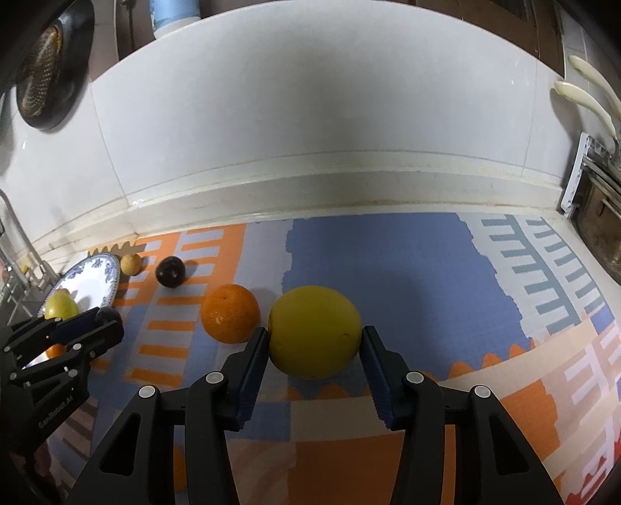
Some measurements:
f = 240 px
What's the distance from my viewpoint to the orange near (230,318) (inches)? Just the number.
5.4

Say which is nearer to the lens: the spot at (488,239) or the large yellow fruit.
large yellow fruit

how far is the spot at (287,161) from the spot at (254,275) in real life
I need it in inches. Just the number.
5.2

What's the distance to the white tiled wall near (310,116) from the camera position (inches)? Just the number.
8.3

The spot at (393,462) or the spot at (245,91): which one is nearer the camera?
spot at (393,462)

